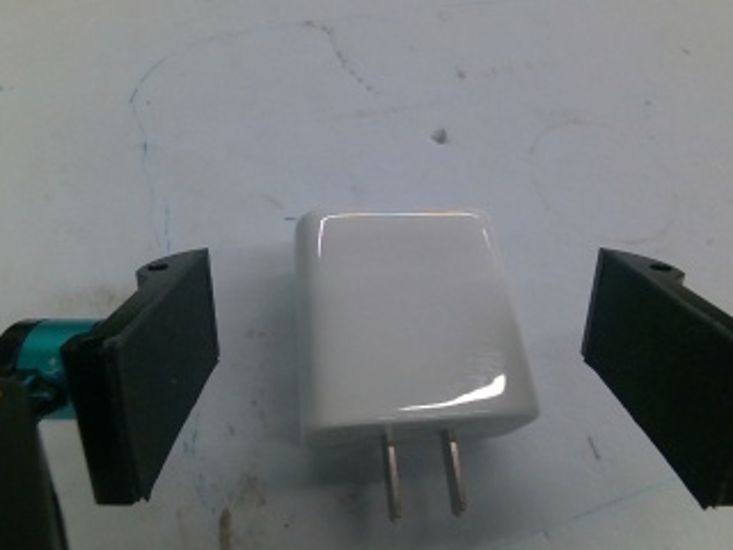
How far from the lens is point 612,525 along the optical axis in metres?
0.112

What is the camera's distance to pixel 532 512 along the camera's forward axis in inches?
4.39

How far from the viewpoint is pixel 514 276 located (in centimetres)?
14.1

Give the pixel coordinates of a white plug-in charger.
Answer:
(411, 328)

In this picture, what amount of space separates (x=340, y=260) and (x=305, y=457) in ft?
0.148

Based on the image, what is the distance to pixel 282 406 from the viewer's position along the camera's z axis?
0.116 meters

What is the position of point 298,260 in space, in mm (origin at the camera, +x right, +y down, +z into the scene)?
(-15, -3, 109)

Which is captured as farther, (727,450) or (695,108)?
(695,108)

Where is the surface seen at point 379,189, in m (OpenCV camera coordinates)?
(0.004, -0.026, 0.150)

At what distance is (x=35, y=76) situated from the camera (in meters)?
0.155

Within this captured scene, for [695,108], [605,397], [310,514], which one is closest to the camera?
[310,514]

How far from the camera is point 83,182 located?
0.455 ft

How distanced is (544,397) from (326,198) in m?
0.080

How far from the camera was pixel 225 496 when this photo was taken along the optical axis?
0.346 feet

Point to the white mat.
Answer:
(562, 138)

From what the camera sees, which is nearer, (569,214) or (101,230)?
(101,230)

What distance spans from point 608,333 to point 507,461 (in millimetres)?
40

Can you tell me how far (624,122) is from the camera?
6.99 inches

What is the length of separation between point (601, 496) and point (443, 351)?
5.5 centimetres
